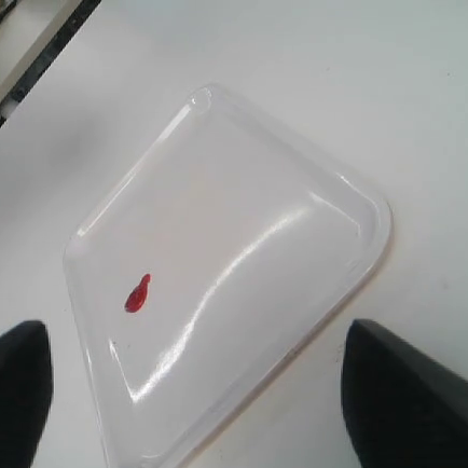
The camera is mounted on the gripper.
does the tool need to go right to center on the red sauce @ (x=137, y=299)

No

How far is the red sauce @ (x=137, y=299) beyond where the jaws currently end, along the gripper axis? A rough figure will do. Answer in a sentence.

The along-axis distance from the fingertips to the red sauce @ (x=137, y=299) works out to 22 cm.

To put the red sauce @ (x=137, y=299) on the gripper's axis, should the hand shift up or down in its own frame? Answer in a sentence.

To aim directly at the red sauce @ (x=137, y=299), the end effector must shift, in its own frame, down.

